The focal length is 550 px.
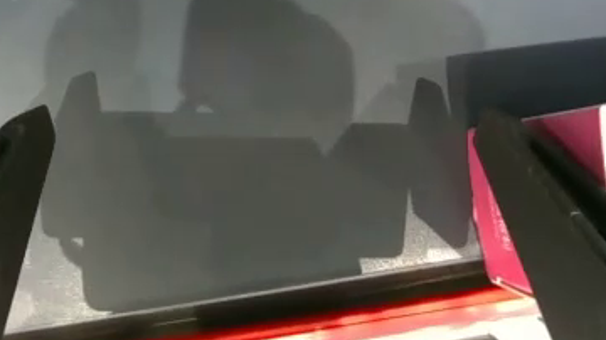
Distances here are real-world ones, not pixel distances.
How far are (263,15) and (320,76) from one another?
2.4 centimetres

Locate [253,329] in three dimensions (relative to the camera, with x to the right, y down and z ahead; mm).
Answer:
(-15, 46, 159)

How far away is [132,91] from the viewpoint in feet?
0.503

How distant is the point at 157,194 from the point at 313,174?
0.045 meters

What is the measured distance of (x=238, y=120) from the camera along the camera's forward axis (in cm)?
15.7

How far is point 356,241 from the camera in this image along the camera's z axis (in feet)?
0.524

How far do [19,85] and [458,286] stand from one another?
0.140 m

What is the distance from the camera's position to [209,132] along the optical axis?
0.156 metres

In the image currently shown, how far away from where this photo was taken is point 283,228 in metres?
0.157

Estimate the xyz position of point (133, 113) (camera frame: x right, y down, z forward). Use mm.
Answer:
(-49, -16, 153)

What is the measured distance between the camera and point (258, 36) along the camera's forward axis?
6.23 inches

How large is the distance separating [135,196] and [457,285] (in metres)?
0.096

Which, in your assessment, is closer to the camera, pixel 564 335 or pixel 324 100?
pixel 564 335

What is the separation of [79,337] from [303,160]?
81 millimetres

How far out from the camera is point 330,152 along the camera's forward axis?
0.160 metres

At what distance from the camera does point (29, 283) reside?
148mm

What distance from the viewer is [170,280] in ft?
0.501

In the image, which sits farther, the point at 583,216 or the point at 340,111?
the point at 340,111

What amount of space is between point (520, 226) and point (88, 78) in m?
0.117

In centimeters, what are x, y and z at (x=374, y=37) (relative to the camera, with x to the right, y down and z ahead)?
(2.0, -3.8, 16.2)

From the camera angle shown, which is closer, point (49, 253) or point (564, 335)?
point (564, 335)
